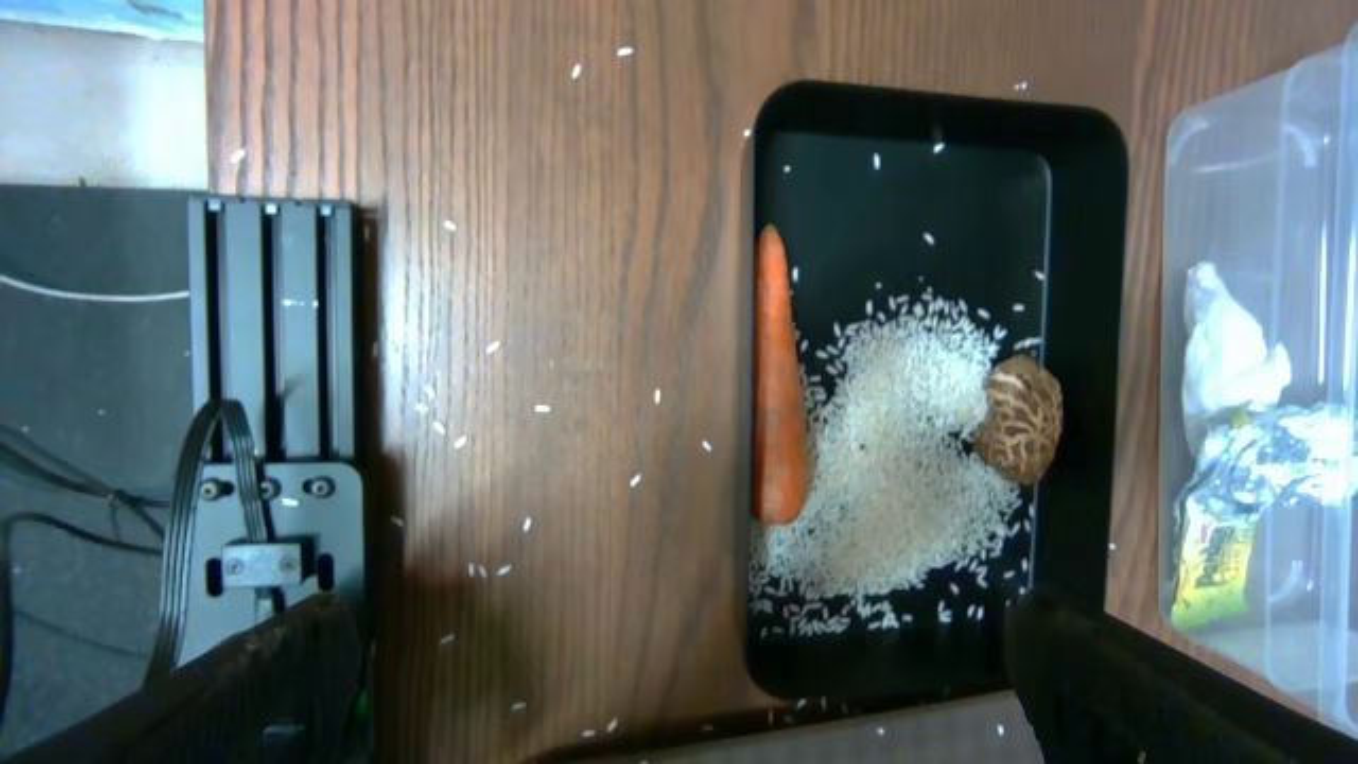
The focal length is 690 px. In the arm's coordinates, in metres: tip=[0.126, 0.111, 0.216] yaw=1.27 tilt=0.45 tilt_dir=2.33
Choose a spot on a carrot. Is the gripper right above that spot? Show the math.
Carrot: pixel (779, 412)
Going straight down, the gripper lands at: (568, 422)
Gap right in the picture: about 0.092 m
Gap up in the picture: about 0.005 m
Picture right, in the arm's axes = (cos(yaw), sin(yaw)) = (cos(1.27), sin(1.27)) = (0.296, 0.955)
Picture up, in the arm's axes = (-sin(yaw), cos(yaw)) = (-0.955, 0.296)
Move = gap right * picture right + gap up * picture up = 0.092 * (0.296, 0.955) + 0.005 * (-0.955, 0.296) = (0.022, 0.089) m
Goal = tip + move = (0.126, 0.111) + (0.022, 0.089) = (0.148, 0.200) m
Distance to move = sqrt(0.022^2 + 0.089^2) = 0.092 m
Lined up (within 0.02 m)? 0.092 >= 0.02, so no
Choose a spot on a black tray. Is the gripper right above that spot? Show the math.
Black tray: pixel (1011, 192)
Going straight down, the gripper lands at: (568, 422)
Gap right in the picture: about 0.222 m
Gap up in the picture: about 0.114 m
Picture right, in the arm's axes = (cos(yaw), sin(yaw)) = (cos(1.27), sin(1.27)) = (0.296, 0.955)
Picture up, in the arm's axes = (-sin(yaw), cos(yaw)) = (-0.955, 0.296)
Move = gap right * picture right + gap up * picture up = 0.222 * (0.296, 0.955) + 0.114 * (-0.955, 0.296) = (-0.043, 0.246) m
Goal = tip + move = (0.126, 0.111) + (-0.043, 0.246) = (0.083, 0.357) m
Distance to move = sqrt((-0.043)^2 + 0.246^2) = 0.250 m
Lined up (within 0.02 m)? 0.250 >= 0.02, so no
